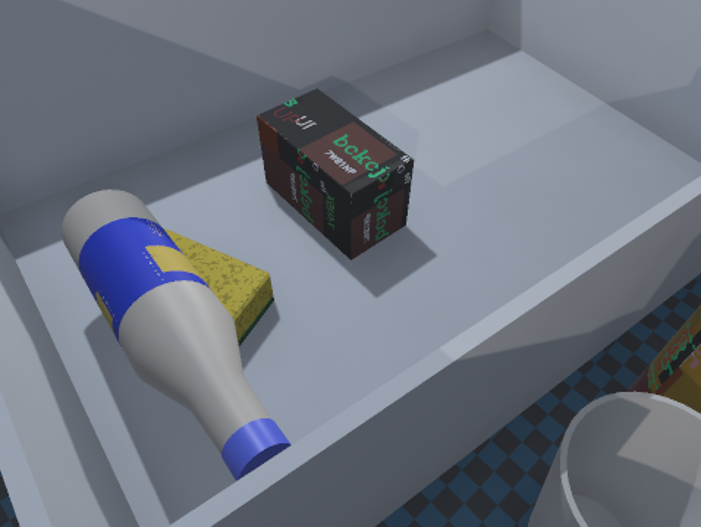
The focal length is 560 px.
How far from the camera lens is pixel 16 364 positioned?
258 millimetres

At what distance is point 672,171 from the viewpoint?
1.783ft

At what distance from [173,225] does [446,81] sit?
1.132 ft

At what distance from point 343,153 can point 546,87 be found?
0.320m

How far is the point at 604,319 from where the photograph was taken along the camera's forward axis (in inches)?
13.53

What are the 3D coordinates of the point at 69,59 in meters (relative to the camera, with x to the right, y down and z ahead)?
(-0.216, -0.157, 0.449)

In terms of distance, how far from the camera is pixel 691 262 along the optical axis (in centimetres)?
39.8

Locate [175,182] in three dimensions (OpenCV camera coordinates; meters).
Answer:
(-0.160, -0.074, 0.525)

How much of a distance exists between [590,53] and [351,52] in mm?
259

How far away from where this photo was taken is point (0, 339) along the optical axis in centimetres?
25.4

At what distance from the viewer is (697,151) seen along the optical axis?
0.550 metres

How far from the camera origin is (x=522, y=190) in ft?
1.717

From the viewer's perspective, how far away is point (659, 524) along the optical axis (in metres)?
0.300

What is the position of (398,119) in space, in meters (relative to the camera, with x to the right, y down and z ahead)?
(0.050, -0.150, 0.590)

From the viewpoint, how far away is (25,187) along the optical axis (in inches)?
19.46

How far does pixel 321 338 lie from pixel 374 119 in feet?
0.892
